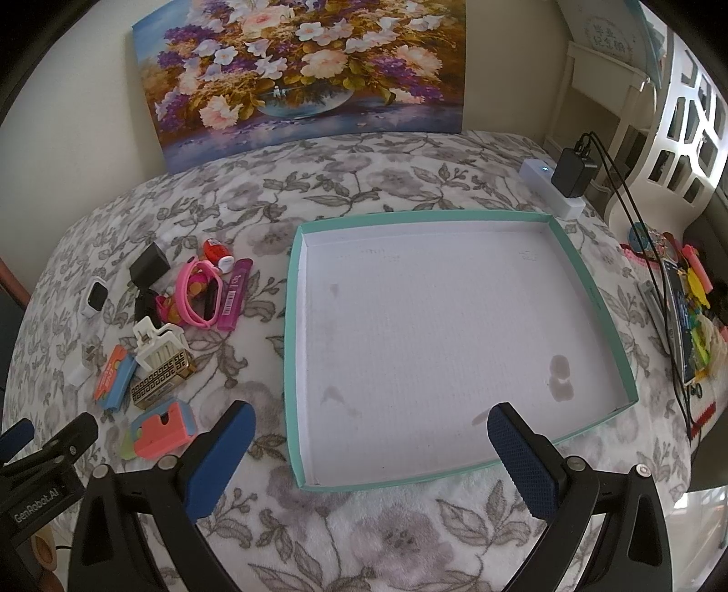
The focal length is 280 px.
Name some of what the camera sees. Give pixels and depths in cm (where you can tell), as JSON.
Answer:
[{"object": "black adapter", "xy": [568, 178], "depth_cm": 27.0}, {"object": "empty teal-rimmed tray", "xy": [290, 329], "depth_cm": 20.8}, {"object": "flower painting", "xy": [300, 68]}, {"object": "phone", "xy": [682, 318]}]

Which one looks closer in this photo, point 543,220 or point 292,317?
point 292,317

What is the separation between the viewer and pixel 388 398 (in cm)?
20.4

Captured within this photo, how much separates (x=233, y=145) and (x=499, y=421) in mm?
572

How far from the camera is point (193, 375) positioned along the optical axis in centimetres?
21.8

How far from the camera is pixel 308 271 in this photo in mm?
264

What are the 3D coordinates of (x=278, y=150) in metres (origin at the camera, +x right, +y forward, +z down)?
(-0.158, 0.405, -0.296)

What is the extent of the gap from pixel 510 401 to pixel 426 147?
400 millimetres

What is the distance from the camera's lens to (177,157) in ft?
1.293

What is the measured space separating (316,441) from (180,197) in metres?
0.451

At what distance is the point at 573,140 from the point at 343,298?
0.649m

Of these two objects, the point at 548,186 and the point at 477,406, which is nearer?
the point at 477,406

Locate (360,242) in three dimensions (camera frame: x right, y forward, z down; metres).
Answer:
(-0.008, 0.279, -0.080)

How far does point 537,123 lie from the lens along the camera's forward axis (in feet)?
1.451

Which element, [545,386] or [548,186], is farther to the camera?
[548,186]

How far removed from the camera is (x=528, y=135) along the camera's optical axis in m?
0.473

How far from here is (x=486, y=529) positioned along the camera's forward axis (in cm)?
15.0

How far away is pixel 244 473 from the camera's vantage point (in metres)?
0.178
